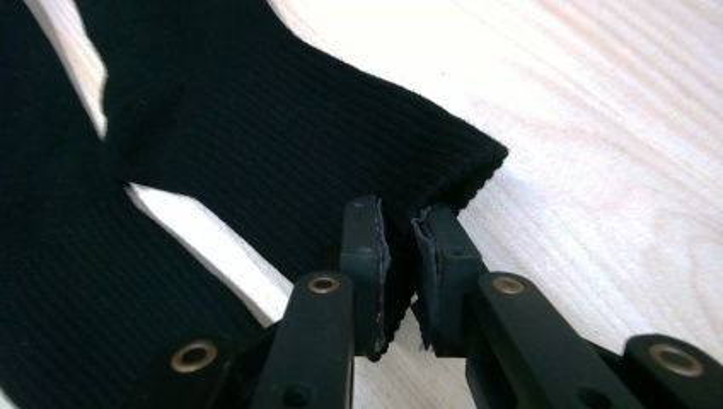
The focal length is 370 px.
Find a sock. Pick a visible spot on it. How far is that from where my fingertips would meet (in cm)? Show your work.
Where the fingertips would meet: at (390, 225), depth: about 11.2 cm
Sock: at (254, 126), depth: about 13.0 cm
Ahead = object depth - fingertip depth = 13.0 - 11.2 = 1.8 cm
Right of the fingertips: about -4.6 cm
Down from the fingertips: about -3.4 cm
Distance = sqrt(ahead^2 + right^2 + down^2) = sqrt(1.8^2 + (-4.6)^2 + (-3.4)^2) = 6.0 cm
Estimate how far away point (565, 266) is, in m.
0.126
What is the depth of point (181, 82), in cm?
14.4
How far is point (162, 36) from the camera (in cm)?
15.5
